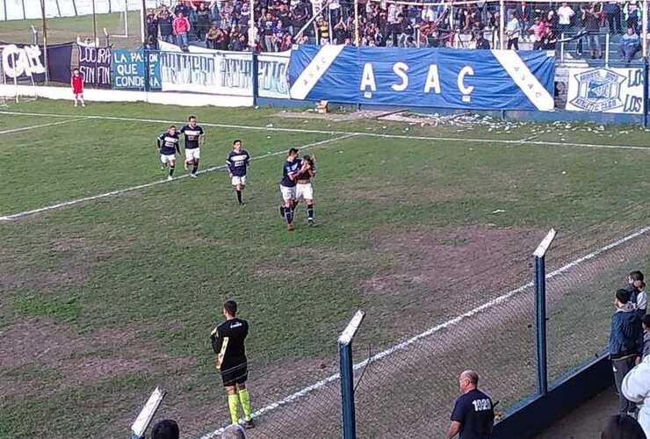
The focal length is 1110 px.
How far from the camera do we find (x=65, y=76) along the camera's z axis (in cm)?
4541

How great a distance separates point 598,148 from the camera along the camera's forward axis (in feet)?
92.8

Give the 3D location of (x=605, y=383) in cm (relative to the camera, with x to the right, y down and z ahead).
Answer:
(302, 176, 1197)

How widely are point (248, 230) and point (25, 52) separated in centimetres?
2815

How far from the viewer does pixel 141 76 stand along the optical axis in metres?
41.8

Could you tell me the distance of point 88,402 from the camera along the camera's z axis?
12.1 m

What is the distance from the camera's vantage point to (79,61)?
145 ft

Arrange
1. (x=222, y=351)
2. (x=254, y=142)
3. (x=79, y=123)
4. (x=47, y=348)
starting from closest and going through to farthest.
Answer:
(x=222, y=351) < (x=47, y=348) < (x=254, y=142) < (x=79, y=123)

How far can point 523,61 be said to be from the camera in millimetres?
33688

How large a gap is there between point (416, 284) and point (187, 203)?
26.0 ft

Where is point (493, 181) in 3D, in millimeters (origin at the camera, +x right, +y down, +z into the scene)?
(3708, -842, 24516)

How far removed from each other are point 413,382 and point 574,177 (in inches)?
549

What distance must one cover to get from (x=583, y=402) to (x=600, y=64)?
2217 centimetres

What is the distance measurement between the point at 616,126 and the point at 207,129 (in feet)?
39.8

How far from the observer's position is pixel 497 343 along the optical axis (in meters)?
12.4

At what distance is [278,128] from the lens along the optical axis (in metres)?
33.6

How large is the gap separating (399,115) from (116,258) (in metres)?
18.1

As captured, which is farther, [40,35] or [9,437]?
[40,35]

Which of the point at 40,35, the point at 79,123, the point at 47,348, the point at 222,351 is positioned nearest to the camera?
the point at 222,351

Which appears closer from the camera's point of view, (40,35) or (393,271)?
(393,271)

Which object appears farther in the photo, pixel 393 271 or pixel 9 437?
pixel 393 271

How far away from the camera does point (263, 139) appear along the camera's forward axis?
31.6 metres

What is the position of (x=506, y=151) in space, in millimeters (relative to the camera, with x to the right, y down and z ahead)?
(4640, -1742, 28453)
